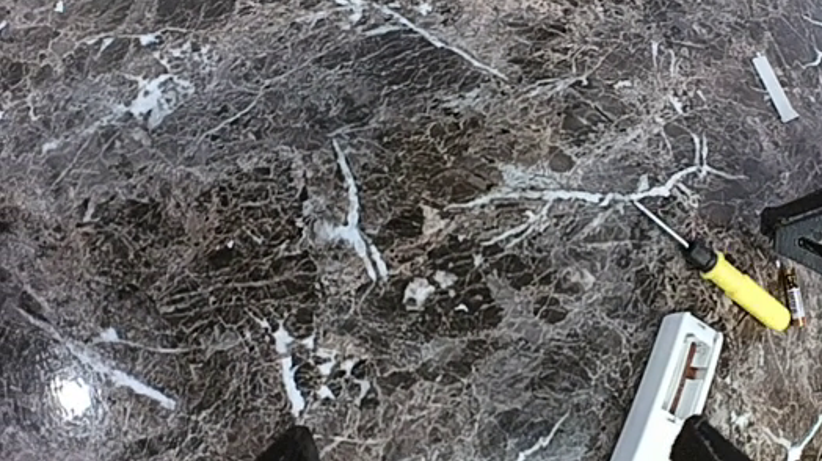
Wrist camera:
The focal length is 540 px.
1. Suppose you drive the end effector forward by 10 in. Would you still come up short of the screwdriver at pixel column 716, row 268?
No.
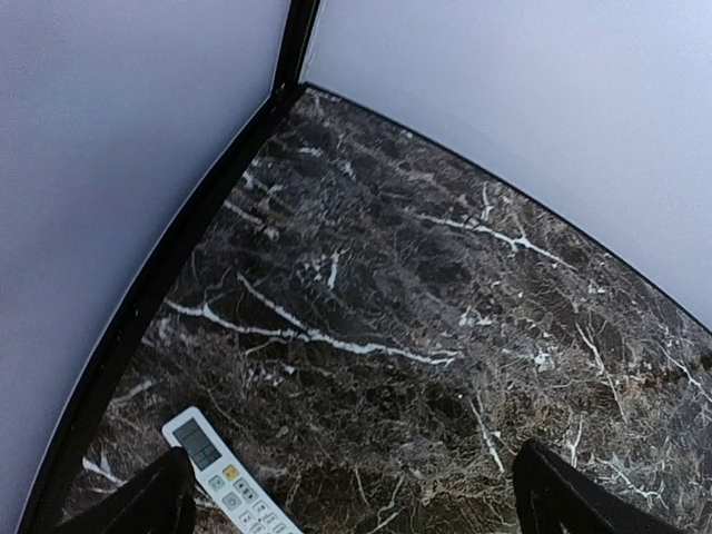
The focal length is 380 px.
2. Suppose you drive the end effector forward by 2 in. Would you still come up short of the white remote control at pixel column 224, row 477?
Yes.
